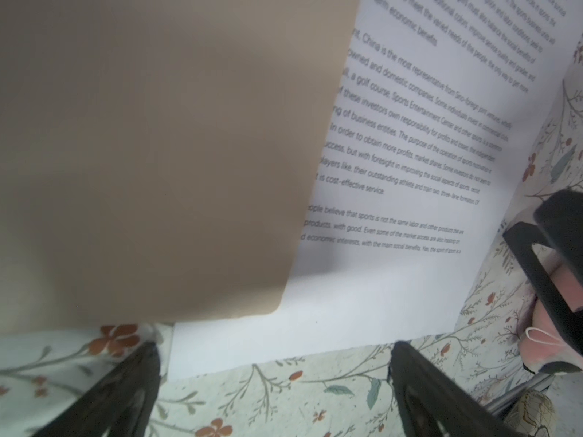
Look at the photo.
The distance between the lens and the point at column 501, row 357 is 0.273 metres.
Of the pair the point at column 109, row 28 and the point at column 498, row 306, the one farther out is the point at column 498, row 306.
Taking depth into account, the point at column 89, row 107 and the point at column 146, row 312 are 0.065 metres apart.
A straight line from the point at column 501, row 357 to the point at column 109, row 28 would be 0.389 metres long.
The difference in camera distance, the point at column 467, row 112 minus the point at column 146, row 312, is 0.045 metres.
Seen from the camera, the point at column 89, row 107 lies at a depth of 0.063 metres.
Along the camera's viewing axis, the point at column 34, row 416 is 0.080 metres out.
